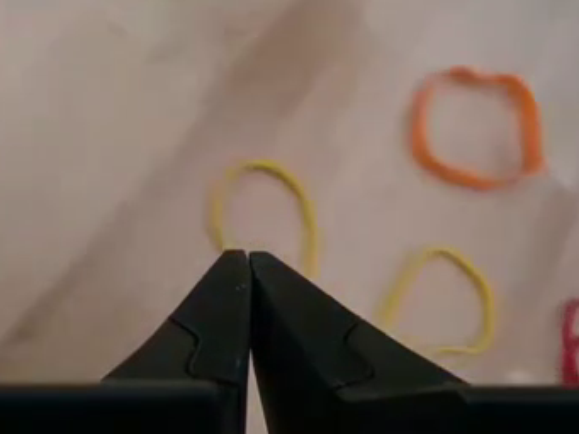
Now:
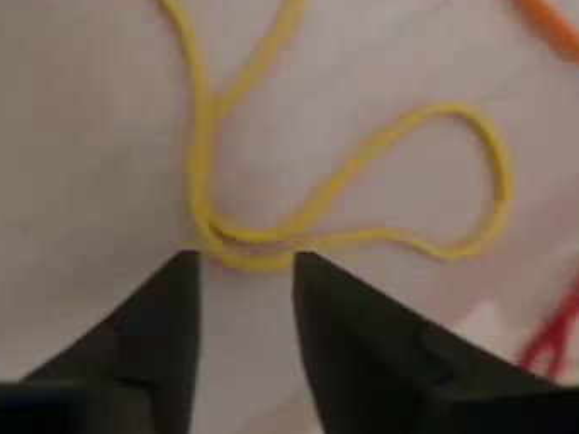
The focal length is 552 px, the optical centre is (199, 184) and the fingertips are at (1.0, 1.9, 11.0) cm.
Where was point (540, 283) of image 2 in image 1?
[543, 341]
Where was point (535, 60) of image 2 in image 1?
[458, 200]
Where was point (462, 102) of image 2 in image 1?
[433, 243]
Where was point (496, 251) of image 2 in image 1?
[503, 331]
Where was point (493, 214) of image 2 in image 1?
[486, 309]
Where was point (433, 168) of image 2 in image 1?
[438, 294]
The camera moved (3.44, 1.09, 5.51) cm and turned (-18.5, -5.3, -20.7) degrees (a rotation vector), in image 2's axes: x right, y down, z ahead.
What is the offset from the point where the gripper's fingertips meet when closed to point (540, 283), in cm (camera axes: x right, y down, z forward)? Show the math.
Same point in image 1: (543, 341)
Lens distortion: small
With the camera's turn undone = (543, 341) rotated by (18.5, 5.3, 20.7) degrees = (542, 283)
Shift in x = 542 − 540 = 2 px, too small to triangulate
Depth by eye ≈ 14.5 cm
Right of the camera = (x − centre x) × depth ÷ focal length = (540 − 199) × 14.5 ÷ 552 = 9.0 cm
Down from the camera = (y − centre y) × depth ÷ focal length = (283 − 184) × 14.5 ÷ 552 = 2.6 cm
Offset = (right, down, depth) − fingertips = (9.0, 2.6, 14.5) − (1.0, 1.9, 11.0) = (8.0, 0.7, 3.5) cm
Between the fingers? no
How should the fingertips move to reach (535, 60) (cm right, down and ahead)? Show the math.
Same point in image 1: (458, 200)
Lens distortion: small
With the camera's turn undone = (458, 200) rotated by (18.5, 5.3, 20.7) degrees = (536, 126)
Shift in y = 126 − 60 = 66 px
Pixels from centre = 126 − 184 = -58 px
Depth = (focal length × move down − pixels from centre × move ahead) ÷ shift = (552 × 1.09 − (-58) × 5.51) ÷ 66 = (601.68 − (-319.58)) ÷ 66 = 921.26 ÷ 66 = 14.0 cm
Right of the camera = (x − centre x) × depth ÷ focal length = (535 − 199) × 14.0 ÷ 552 = 8.5 cm
Down from the camera = (y − centre y) × depth ÷ focal length = (60 − 184) × 14.0 ÷ 552 = -3.1 cm
Offset = (right, down, depth) − fingertips = (8.5, -3.1, 14.0) − (1.0, 1.9, 11.0) = (7.5, -5.0, 3.0) cm
Between the fingers? no
